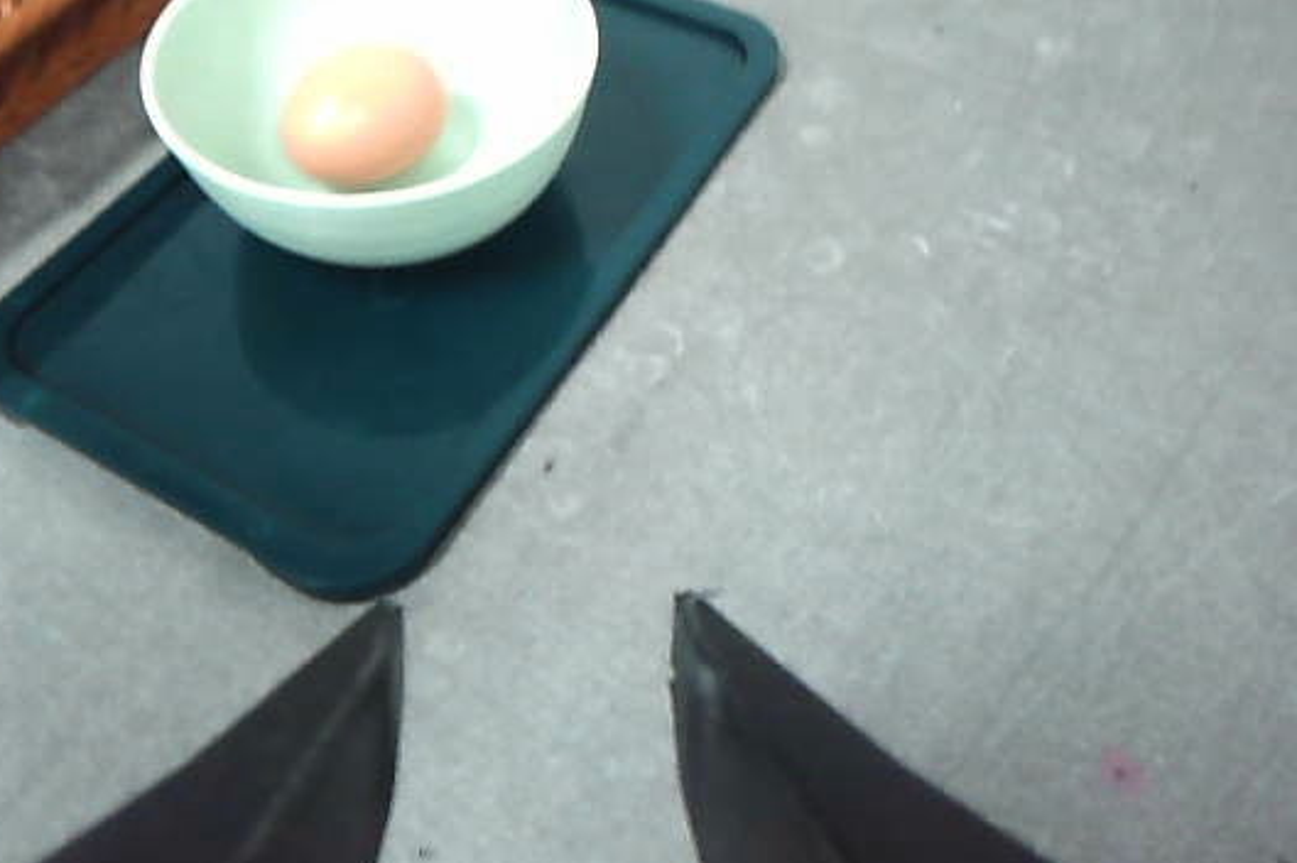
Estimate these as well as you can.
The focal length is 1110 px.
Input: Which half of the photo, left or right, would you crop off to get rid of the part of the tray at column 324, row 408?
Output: Left
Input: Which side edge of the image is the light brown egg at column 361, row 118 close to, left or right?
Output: Left
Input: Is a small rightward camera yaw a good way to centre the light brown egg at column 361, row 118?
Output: No
